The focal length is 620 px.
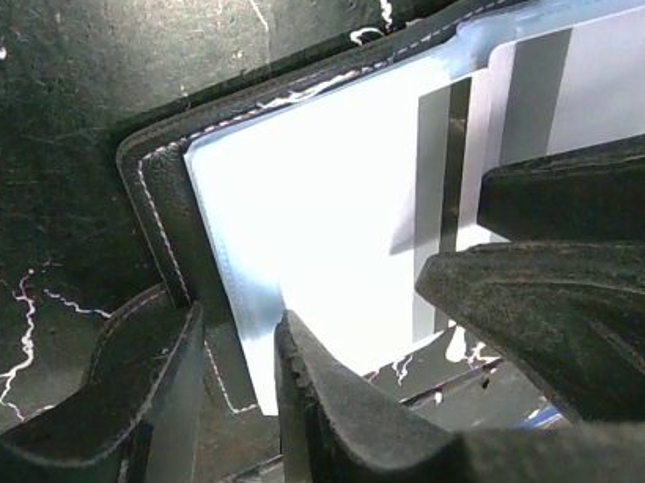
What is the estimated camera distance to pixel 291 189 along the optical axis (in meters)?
0.131

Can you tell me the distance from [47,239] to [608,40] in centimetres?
13.0

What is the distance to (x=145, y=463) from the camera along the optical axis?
0.221ft

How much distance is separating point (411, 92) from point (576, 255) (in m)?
0.045

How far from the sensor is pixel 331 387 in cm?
9.2

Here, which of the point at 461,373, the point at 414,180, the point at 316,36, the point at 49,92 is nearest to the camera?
the point at 49,92

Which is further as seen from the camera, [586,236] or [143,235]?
[586,236]

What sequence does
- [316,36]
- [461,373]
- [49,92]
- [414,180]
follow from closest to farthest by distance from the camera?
[49,92]
[316,36]
[414,180]
[461,373]

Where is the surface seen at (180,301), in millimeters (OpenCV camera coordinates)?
(-33, 14, 139)

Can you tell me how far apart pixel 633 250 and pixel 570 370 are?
0.102ft

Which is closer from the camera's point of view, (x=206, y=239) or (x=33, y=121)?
(x=33, y=121)

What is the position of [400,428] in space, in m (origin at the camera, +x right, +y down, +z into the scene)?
(0.009, 0.023, 0.076)

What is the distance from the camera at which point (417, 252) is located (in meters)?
0.164

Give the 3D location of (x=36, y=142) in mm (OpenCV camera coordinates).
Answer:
(-51, -18, 104)

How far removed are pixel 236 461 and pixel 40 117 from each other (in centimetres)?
14.4

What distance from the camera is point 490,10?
0.134 m

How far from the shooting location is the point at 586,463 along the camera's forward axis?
0.114ft

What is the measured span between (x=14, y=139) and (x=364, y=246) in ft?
0.274

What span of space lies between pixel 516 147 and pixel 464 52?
34mm

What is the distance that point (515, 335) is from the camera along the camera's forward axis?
136mm

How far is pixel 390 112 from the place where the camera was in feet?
0.431

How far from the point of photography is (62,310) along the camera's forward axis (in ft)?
0.427

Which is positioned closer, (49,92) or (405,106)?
(49,92)
